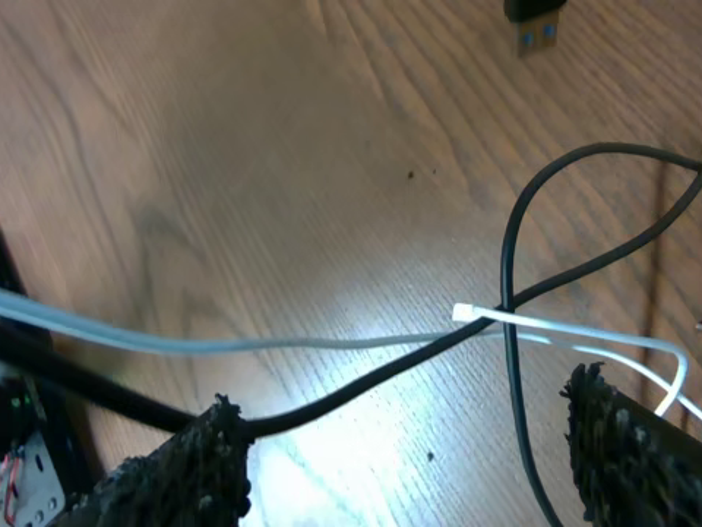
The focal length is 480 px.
Question: Checking: how far is the point at (215, 268) from my camera right now?
(1) 884 millimeters
(2) 573 millimeters
(3) 372 millimeters
(4) 1364 millimeters
Answer: (3)

Question: Checking: how far is the point at (581, 65) from my camera right now?
(1) 253 millimeters
(2) 507 millimeters
(3) 126 millimeters
Answer: (1)

Question: Checking: how far is the point at (87, 234) from my camera right now?
(1) 248 millimeters
(2) 136 millimeters
(3) 75 millimeters
(4) 452 millimeters
Answer: (4)

Question: Checking: how far is the point at (420, 242) from my camera right now?
(1) 496 millimeters
(2) 291 millimeters
Answer: (2)

Question: Checking: how far is the point at (366, 475) from my camera right now?
(1) 296 millimeters
(2) 152 millimeters
(3) 40 millimeters
(4) 78 millimeters
Answer: (1)

